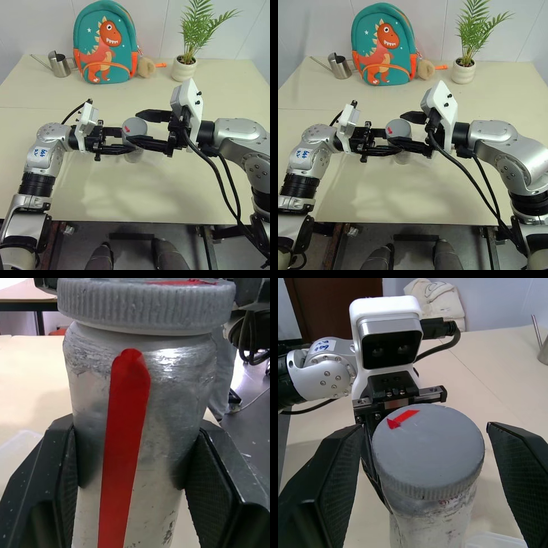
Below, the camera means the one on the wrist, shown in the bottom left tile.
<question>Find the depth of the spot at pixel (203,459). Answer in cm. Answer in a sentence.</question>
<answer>The spot at pixel (203,459) appears at a camera distance of 7.8 centimetres.</answer>
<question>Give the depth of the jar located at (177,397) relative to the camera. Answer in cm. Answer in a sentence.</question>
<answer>The z-distance from the camera to the jar located at (177,397) is 6.8 centimetres.</answer>
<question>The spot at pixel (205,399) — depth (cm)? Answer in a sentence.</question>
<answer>The spot at pixel (205,399) is at a depth of 7.5 centimetres.</answer>
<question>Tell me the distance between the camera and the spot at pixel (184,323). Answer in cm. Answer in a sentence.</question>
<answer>The spot at pixel (184,323) has a depth from the camera of 6.1 centimetres.</answer>
